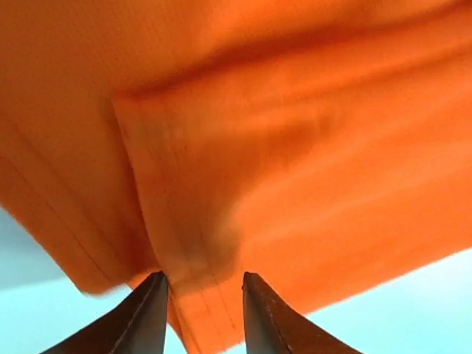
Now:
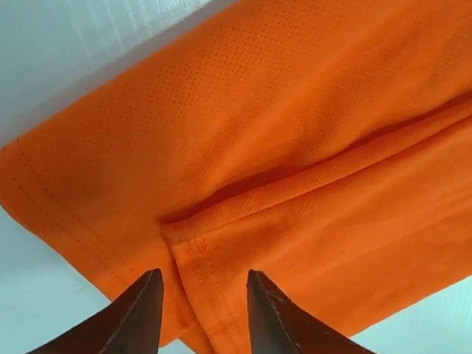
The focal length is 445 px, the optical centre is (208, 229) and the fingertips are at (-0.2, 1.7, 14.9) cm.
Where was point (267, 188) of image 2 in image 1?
[307, 56]
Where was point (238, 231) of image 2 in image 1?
[247, 128]
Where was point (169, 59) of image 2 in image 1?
out of view
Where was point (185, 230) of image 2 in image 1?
[156, 115]
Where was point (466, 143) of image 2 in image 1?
out of view
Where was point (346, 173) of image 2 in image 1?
[438, 50]
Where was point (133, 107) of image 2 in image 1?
out of view
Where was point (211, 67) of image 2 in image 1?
out of view
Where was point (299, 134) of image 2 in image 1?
out of view
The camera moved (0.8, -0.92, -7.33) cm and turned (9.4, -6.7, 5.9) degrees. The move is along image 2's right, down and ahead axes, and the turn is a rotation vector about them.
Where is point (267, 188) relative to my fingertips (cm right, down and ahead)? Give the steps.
Match in image 1: (307, 56)
Lens distortion: small
With the camera's turn undone = (307, 56) rotated by (-9.4, 6.7, -5.9) degrees = (342, 120)
Shift in x = 342 - 267 = 75 px
Pixels from centre = 342 - 208 = 134 px
Depth = (focal length * move right - pixels from centre * move ahead) / shift = (445 * 0.8 - 134 * (-7.33)) / 75 = (356 - (-982.22)) / 75 = 1338.22 / 75 = 17.8 cm
Right of the camera = (x - centre x) * depth / focal length = (267 - 208) * 17.8 / 445 = 2.4 cm
Down from the camera = (y - centre y) * depth / focal length = (188 - 229) * 17.8 / 445 = -1.6 cm
From the fingertips = (right, down, depth) - fingertips = (2.4, -1.6, 17.8) - (-0.2, 1.7, 14.9) = (2.6, -3.3, 2.9) cm
If I closed now, would that point be between the fingertips? no
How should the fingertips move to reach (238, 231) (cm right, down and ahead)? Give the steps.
Match in image 1: (247, 128)
Lens distortion: small
With the camera's turn undone = (247, 128) rotated by (-9.4, 6.7, -5.9) degrees = (292, 196)
Shift in x = 292 - 238 = 54 px
Pixels from centre = 292 - 208 = 84 px
Depth = (focal length * move right - pixels from centre * move ahead) / shift = (445 * 0.8 - 84 * (-7.33)) / 54 = (356 - (-615.72)) / 54 = 971.72 / 54 = 18.0 cm
Right of the camera = (x - centre x) * depth / focal length = (238 - 208) * 18.0 / 445 = 1.2 cm
Down from the camera = (y - centre y) * depth / focal length = (231 - 229) * 18.0 / 445 = 0.1 cm
From the fingertips = (right, down, depth) - fingertips = (1.2, 0.1, 18.0) - (-0.2, 1.7, 14.9) = (1.4, -1.6, 3.1) cm
If I closed now, would that point be between the fingertips? no
